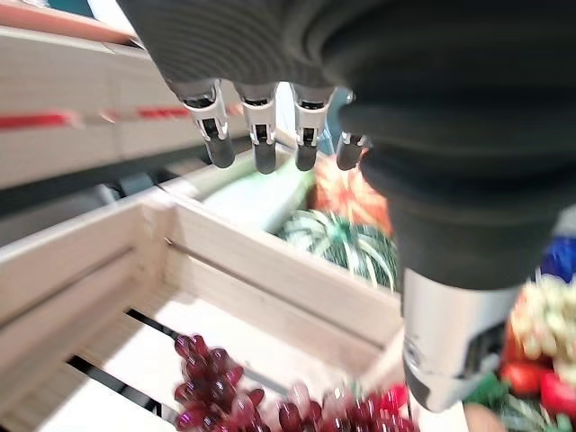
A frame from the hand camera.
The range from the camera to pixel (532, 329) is 453 mm.
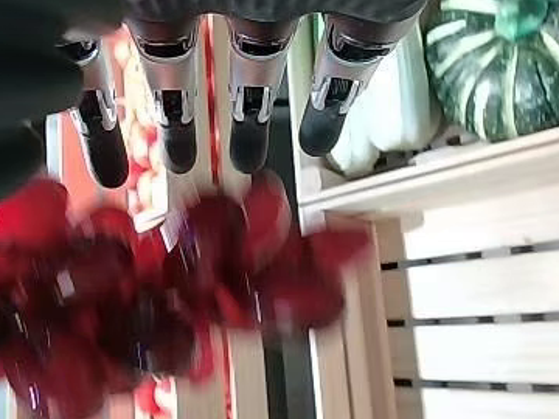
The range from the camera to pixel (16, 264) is 121 mm.
